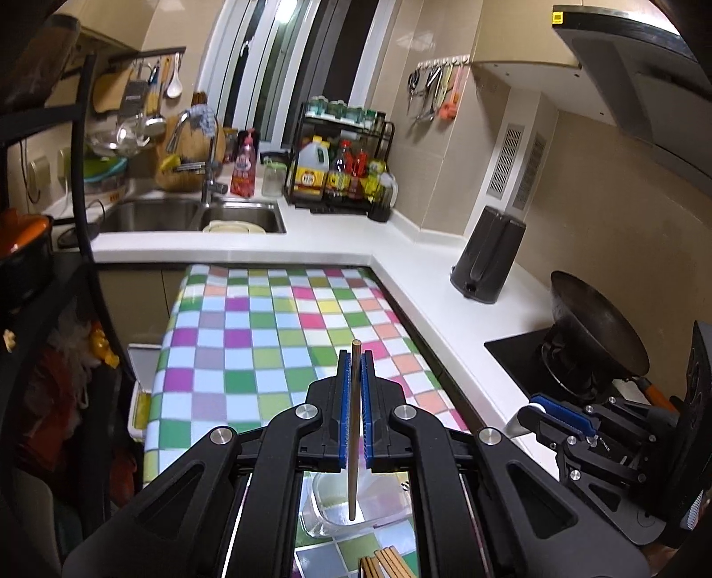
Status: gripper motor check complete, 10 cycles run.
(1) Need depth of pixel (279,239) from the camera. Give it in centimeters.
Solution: 72.6
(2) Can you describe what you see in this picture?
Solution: I see a kitchen with a sink, white counters, a wok on a stove and a table with a colourful checkered cover, while my gripper holds a thin wooden stick.
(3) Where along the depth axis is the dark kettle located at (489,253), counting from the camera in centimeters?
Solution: 61.7
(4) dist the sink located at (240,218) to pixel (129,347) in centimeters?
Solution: 61.8
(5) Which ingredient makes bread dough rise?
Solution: Yeast
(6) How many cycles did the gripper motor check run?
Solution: 10 cycles
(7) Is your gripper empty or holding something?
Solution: It is holding a thin wooden stick.
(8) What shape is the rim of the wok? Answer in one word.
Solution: Round
